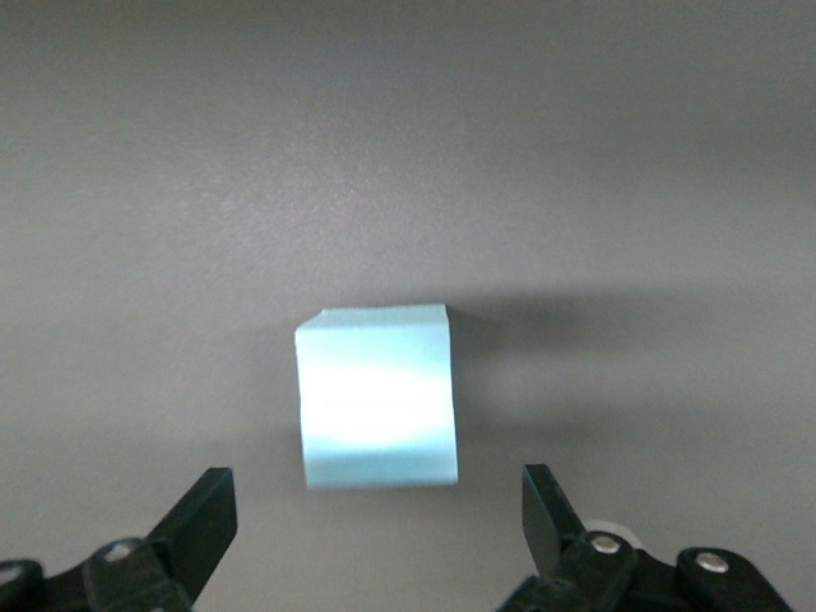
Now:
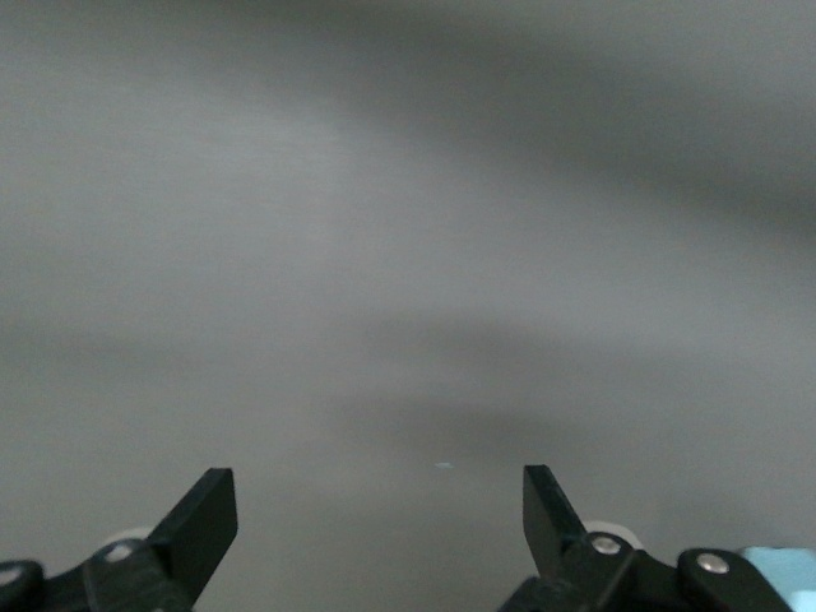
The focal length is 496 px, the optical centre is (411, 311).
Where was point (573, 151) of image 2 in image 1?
out of view
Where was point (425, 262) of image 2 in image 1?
[780, 369]
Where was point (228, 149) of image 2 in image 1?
[421, 259]
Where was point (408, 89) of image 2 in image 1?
[707, 89]
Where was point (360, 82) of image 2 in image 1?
[622, 96]
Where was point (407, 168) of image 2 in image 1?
[725, 222]
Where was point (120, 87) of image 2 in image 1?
[230, 199]
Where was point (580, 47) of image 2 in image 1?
out of view
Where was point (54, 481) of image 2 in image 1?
out of view
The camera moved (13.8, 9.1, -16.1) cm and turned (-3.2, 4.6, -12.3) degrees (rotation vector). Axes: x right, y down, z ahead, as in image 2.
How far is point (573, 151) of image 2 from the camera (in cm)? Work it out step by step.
Match in image 1: out of view, so can't triangulate
Depth ≈ 40.2 cm
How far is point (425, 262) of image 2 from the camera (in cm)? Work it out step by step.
Match in image 1: (780, 369)
Lens distortion: small
Corrected for the turn = (780, 369) rotated by (3.2, -4.6, 12.3) degrees = (703, 407)
Disparity in x = 703 − 425 = 278 px
Pixels from centre = 703 − 411 = 292 px
Depth = (focal length × move right − pixels from centre × move ahead) ÷ disparity = (496 × 13.8 − 292 × (-16.1)) ÷ 278 = (6844.8 − (-4701.2)) ÷ 278 = 11546 ÷ 278 = 41.5 cm
